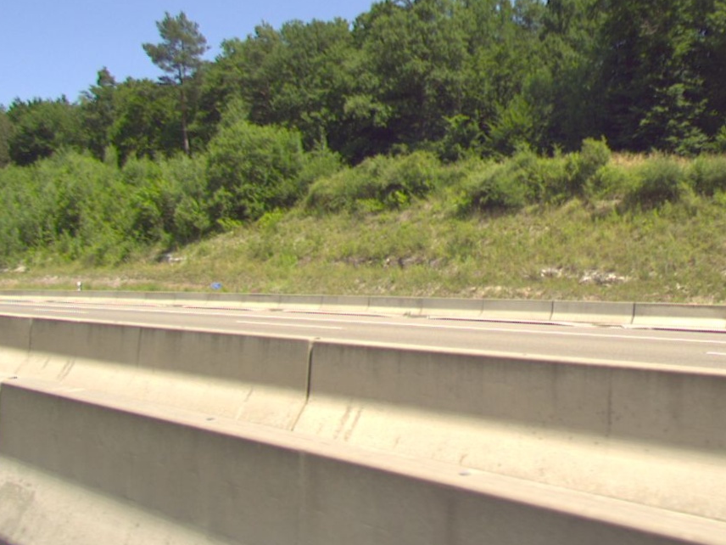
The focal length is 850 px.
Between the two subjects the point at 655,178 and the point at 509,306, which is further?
the point at 655,178

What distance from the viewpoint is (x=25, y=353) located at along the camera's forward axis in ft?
38.5

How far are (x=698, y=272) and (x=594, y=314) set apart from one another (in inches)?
221

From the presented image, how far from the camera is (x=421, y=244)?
47478mm

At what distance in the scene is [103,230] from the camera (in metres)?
81.4

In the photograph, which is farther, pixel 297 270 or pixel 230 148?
pixel 230 148

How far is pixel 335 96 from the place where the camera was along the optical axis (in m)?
78.8

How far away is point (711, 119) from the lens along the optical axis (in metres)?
51.9

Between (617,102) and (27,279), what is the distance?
179 feet

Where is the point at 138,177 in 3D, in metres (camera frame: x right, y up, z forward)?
(-19.69, 8.24, 79.74)

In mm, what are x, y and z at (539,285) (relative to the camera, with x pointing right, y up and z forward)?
(8036, -580, 37697)

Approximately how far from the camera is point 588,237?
128 ft

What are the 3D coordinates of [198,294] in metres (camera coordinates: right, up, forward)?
(-10.48, -1.38, 57.53)

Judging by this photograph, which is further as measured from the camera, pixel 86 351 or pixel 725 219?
pixel 725 219

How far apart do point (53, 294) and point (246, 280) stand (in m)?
23.4

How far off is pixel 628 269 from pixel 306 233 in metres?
28.3

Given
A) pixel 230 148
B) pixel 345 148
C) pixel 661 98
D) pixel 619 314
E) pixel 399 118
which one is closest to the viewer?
pixel 619 314

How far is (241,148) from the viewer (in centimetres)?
6710

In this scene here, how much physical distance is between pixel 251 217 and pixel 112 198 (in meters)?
23.3

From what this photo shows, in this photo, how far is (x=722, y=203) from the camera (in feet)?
116

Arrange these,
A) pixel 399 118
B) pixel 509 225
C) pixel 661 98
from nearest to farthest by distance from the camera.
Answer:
1. pixel 509 225
2. pixel 661 98
3. pixel 399 118

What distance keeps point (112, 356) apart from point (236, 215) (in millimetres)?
58590

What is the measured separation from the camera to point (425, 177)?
175ft
